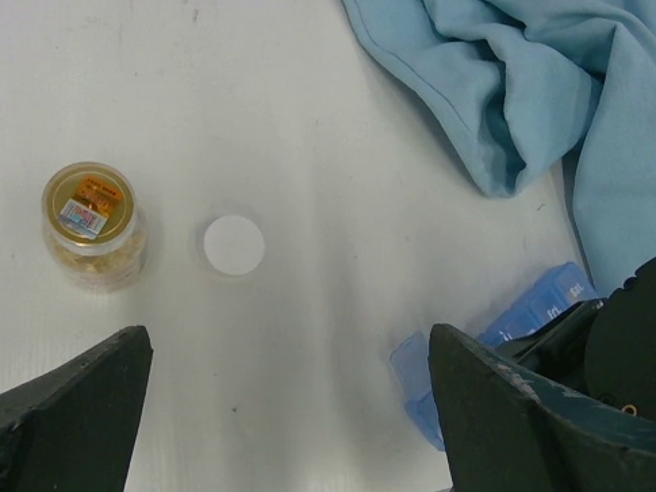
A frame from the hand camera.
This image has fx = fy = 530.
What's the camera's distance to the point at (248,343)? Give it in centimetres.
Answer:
32.4
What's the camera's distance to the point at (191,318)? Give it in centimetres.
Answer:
31.7
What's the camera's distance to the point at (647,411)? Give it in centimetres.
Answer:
12.6
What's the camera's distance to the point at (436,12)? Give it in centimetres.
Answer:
42.3
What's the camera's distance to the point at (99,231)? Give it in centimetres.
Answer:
22.2
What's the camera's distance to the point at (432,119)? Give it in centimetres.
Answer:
41.2
